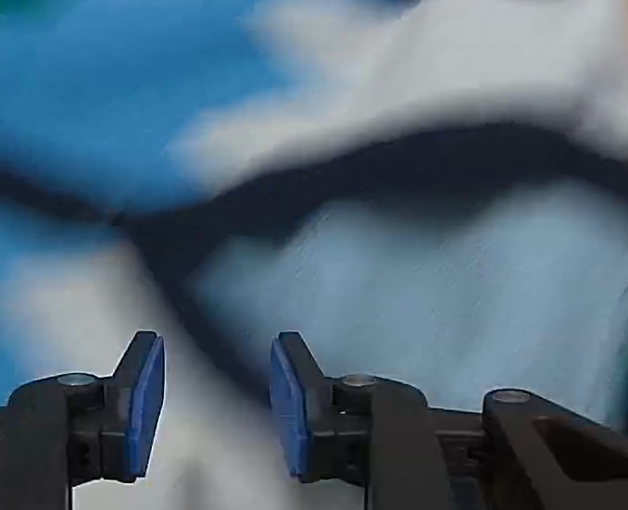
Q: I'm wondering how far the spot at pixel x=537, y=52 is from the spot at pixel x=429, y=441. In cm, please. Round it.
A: 23 cm.
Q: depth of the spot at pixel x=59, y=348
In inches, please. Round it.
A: 9 in.
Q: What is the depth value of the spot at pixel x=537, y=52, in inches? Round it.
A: 11 in.
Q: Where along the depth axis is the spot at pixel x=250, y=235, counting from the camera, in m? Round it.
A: 0.26 m.
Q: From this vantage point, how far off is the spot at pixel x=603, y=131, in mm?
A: 287 mm.
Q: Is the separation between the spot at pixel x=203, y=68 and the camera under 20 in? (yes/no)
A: Yes.
